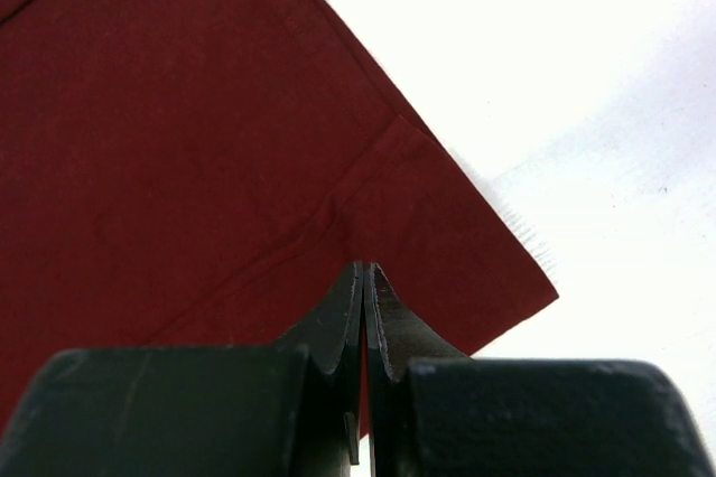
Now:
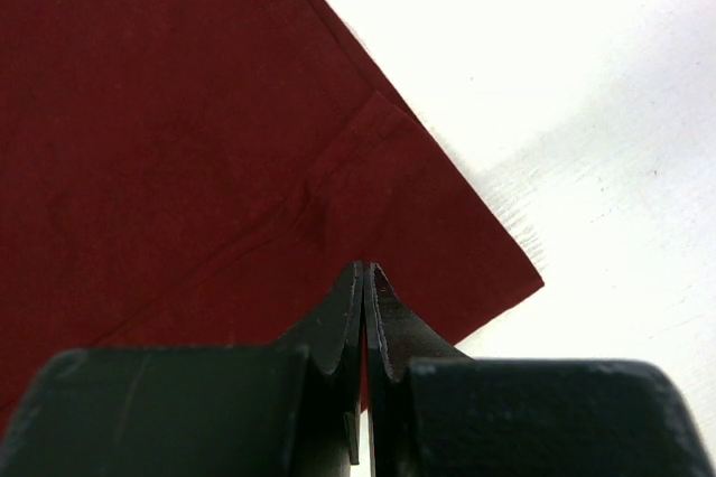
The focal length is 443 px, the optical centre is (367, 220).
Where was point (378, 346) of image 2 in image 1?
on the gripper
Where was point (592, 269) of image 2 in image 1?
[605, 282]
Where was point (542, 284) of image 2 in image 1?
[557, 297]
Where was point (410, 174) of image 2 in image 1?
[430, 191]
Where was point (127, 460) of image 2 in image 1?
on the gripper
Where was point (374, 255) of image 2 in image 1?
[396, 268]
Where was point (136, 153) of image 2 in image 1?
[174, 173]
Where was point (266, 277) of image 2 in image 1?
[294, 288]
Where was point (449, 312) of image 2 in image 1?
[468, 323]
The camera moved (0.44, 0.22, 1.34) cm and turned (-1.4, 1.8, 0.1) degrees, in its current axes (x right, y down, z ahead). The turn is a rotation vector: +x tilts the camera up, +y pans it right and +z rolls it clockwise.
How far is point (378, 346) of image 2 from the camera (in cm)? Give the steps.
Match in image 1: it moves with the camera, so can't triangulate
Depth by eye ~ 7.9 cm
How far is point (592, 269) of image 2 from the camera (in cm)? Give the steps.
Match in image 1: (605, 282)
Lens distortion: small
Without the rotation = (605, 282) rotated by (1.4, -1.8, -0.1) degrees = (587, 270)
Disparity in x = 587 - 592 = -5 px, too small to triangulate
Depth by eye ~ 21.4 cm
